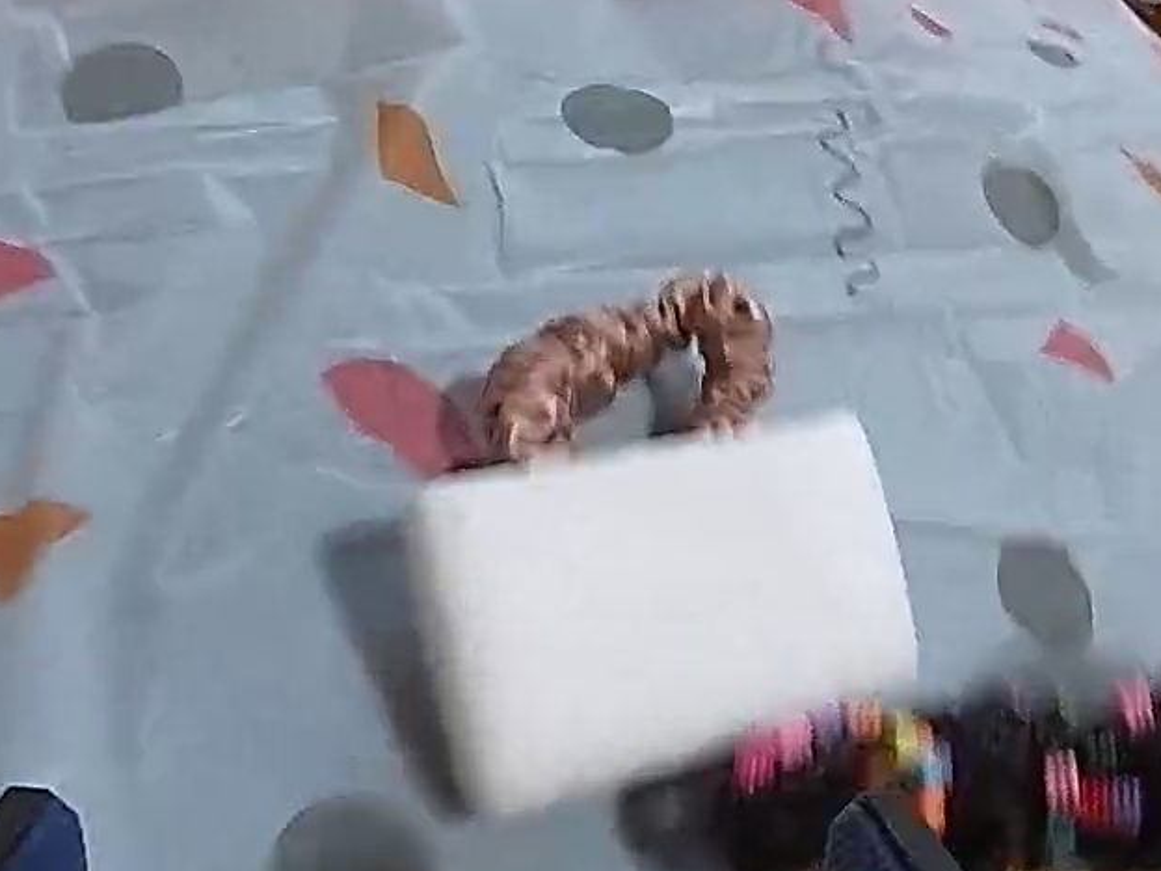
With a dark bar growing down from the image's top, would the brown satin scrunchie stay uncovered longer than the white foam sponge? -> No.
Reading the image from its top edge downward, does the brown satin scrunchie come after the white foam sponge? -> No.
